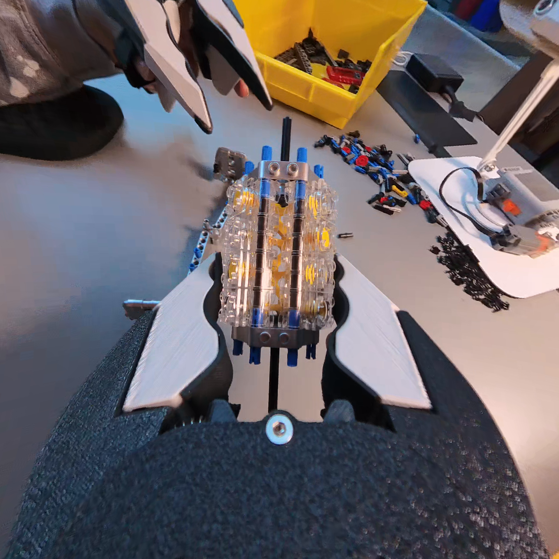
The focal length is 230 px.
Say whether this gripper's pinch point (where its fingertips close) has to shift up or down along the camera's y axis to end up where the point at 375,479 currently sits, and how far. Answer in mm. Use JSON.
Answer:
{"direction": "down", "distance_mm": 52}

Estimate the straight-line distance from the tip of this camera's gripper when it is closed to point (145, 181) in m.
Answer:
0.202

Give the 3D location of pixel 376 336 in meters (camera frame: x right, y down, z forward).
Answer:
(0.033, 0.019, 0.080)

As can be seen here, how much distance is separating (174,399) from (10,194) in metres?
0.302

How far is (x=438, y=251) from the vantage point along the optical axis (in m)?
0.268

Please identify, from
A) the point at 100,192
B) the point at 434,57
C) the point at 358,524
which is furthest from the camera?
the point at 434,57

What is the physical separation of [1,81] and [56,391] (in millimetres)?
306

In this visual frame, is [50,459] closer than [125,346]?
Yes

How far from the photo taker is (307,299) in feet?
0.325

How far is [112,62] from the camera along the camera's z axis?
0.241 metres

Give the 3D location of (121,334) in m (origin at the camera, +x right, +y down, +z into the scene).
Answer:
(-0.122, 0.043, 0.181)

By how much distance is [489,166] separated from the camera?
12.92 inches

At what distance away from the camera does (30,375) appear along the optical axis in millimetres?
160

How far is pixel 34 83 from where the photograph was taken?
241 mm

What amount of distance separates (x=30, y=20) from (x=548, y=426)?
1.868 ft

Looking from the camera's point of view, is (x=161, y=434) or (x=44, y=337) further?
(x=44, y=337)

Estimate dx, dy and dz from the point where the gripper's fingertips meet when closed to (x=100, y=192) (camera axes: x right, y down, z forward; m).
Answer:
(-0.184, -0.075, 0.088)

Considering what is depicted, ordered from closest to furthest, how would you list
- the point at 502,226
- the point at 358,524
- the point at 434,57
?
1. the point at 358,524
2. the point at 502,226
3. the point at 434,57

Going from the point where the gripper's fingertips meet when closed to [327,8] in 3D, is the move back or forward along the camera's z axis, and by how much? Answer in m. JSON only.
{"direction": "forward", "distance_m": 0.304}

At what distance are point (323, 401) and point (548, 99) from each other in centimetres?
271.4

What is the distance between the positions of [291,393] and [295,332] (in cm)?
10.5

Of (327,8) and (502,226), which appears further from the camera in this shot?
(327,8)

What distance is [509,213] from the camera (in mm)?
295

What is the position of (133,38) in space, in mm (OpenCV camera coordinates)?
(-104, -172, 167)

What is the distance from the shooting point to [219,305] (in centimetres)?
10.5

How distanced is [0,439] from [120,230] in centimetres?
16.6

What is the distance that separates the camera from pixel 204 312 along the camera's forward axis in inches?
3.55
